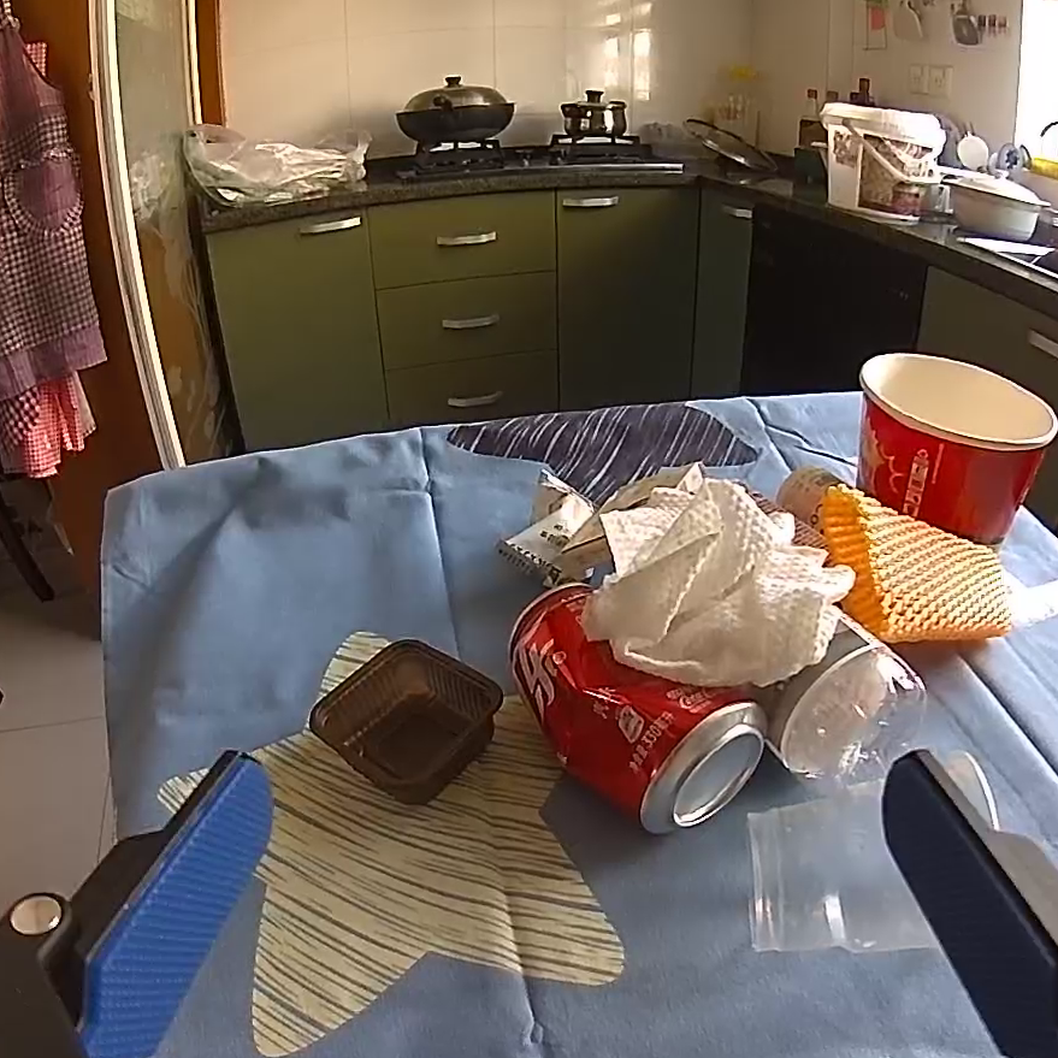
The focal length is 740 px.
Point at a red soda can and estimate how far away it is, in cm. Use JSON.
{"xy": [666, 751], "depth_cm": 25.8}
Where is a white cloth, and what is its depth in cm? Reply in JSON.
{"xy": [713, 593], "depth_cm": 29.2}
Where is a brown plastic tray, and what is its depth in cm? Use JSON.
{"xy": [412, 713], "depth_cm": 34.7}
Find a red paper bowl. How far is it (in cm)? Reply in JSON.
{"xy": [953, 447], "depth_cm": 36.9}
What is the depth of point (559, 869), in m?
0.277
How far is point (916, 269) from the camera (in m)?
1.118
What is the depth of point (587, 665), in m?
0.295
